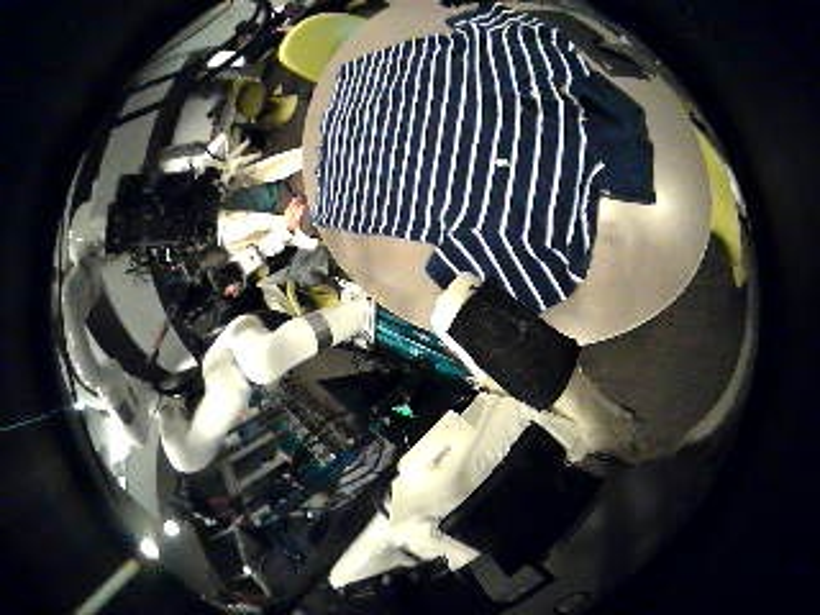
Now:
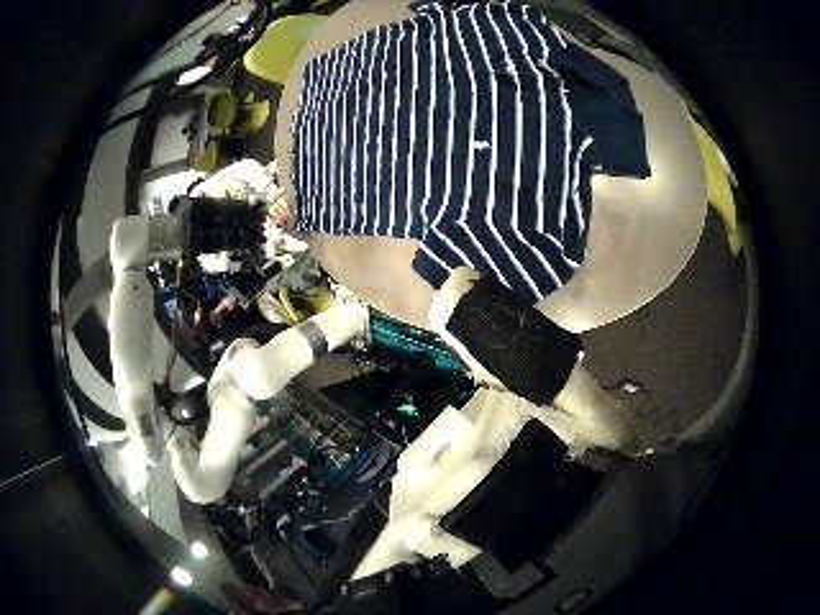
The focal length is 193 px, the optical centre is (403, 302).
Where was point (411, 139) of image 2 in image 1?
[437, 150]
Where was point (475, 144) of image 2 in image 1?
[495, 161]
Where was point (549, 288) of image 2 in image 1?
[553, 300]
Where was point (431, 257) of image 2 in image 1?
[445, 262]
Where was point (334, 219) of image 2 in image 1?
[354, 217]
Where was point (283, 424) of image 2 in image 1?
[272, 417]
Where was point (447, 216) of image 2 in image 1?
[463, 225]
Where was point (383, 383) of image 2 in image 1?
[380, 384]
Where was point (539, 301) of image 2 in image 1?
[543, 312]
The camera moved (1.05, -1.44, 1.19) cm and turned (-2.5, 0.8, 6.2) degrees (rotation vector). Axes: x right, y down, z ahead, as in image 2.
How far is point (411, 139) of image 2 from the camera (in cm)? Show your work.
Same point in image 1: (437, 150)
Lens distortion: too large to triangulate
Estimated depth ≈ 21.6 cm
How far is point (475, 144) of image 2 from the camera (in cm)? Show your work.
Same point in image 1: (495, 161)
Lens distortion: too large to triangulate
Estimated depth ≈ 18.1 cm
